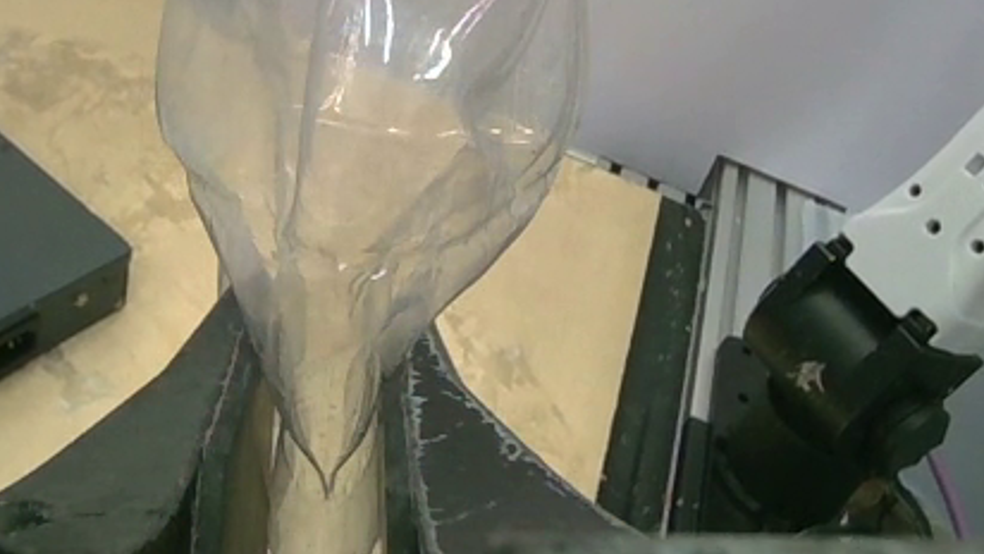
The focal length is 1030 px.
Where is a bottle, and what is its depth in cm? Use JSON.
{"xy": [369, 68], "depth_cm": 11.0}
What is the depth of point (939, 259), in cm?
42.2
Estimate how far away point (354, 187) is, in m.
0.111
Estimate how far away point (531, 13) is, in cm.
11.6
